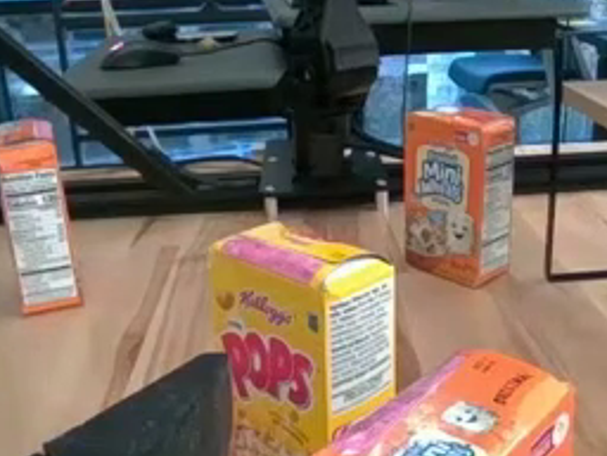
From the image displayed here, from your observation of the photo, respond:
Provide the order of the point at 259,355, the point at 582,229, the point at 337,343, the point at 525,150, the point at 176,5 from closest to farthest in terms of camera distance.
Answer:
1. the point at 337,343
2. the point at 259,355
3. the point at 582,229
4. the point at 525,150
5. the point at 176,5

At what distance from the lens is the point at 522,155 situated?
32.08 inches

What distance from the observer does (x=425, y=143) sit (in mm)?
563

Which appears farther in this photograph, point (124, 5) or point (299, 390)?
point (124, 5)

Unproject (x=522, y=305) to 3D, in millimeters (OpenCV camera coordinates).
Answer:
(156, 55, 533)

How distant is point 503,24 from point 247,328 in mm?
892

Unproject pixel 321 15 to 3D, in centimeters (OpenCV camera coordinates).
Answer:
(1.7, -19.0, 69.5)

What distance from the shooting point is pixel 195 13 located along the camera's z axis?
3.522 metres

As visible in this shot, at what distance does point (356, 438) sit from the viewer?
0.197 meters

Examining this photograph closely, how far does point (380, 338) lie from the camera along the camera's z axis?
1.024ft

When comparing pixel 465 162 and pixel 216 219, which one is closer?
pixel 465 162

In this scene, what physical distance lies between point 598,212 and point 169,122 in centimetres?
64.1

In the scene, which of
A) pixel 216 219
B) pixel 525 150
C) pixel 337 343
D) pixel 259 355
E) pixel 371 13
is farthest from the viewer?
pixel 371 13

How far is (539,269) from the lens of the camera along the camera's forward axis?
588 millimetres

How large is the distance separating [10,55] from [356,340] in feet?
1.768

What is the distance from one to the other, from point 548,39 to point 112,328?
80.5 cm

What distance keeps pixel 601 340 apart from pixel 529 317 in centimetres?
5.2

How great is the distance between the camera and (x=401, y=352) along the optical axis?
1.575 feet

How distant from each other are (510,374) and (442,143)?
353mm

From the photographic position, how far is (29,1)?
3.599 meters

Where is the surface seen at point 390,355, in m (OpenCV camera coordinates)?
(0.037, 0.053, 0.320)

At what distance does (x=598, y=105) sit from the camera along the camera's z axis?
0.450 m

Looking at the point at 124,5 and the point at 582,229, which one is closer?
the point at 582,229
